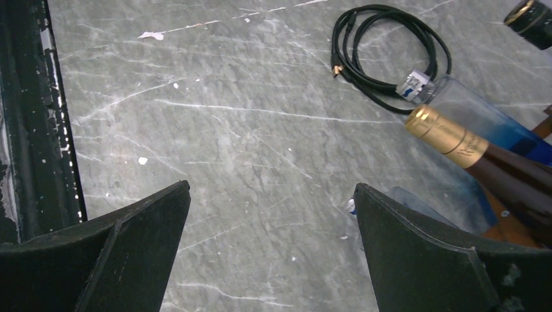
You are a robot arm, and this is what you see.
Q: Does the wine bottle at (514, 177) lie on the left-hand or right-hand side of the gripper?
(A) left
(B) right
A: B
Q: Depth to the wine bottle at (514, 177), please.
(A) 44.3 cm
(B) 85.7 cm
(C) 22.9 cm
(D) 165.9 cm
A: C
